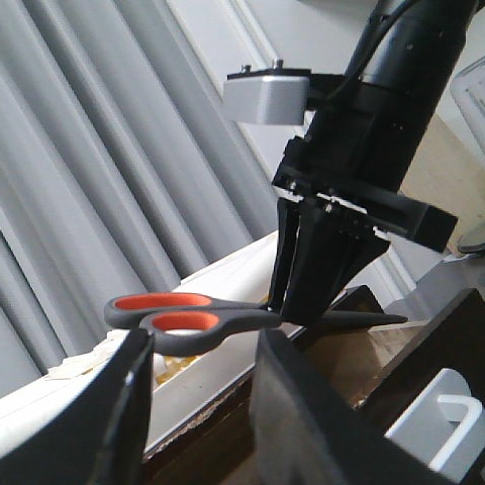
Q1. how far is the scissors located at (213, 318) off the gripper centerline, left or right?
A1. 0.8 centimetres right to line up with the scissors located at (213, 318).

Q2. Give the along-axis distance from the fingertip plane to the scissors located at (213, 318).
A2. I'd say 13.6 centimetres.

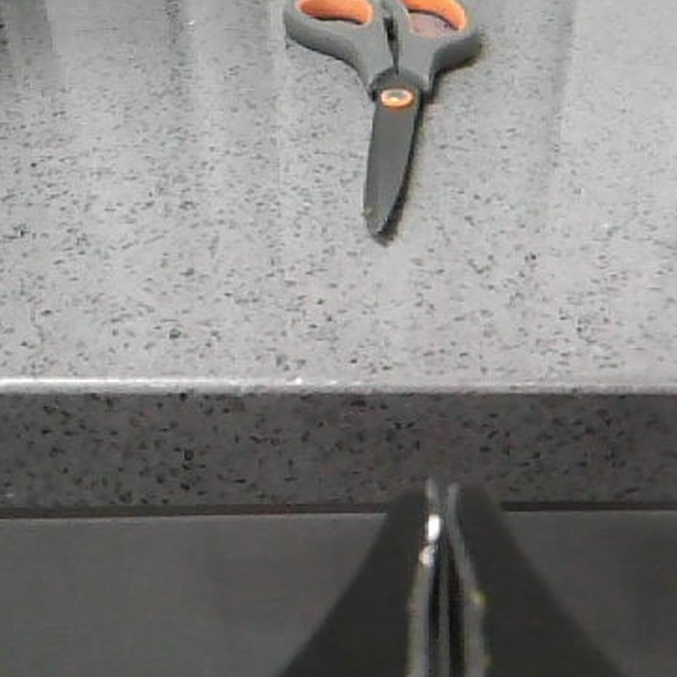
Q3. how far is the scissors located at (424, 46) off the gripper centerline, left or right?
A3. 0.3 centimetres left to line up with the scissors located at (424, 46).

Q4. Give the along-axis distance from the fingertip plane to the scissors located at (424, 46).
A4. I'd say 27.1 centimetres.

